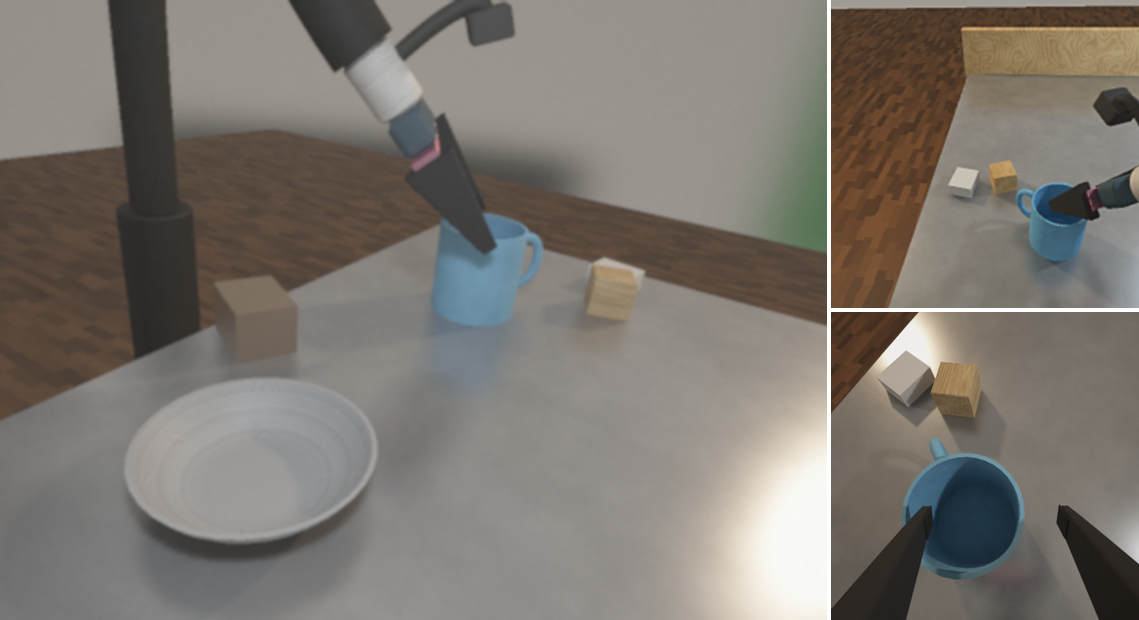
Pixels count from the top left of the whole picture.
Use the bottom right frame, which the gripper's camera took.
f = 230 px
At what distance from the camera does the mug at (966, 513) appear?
24.6 centimetres
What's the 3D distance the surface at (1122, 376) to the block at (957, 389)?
20.3 centimetres
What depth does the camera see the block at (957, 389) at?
25.0 centimetres
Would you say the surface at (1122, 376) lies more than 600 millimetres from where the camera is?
no
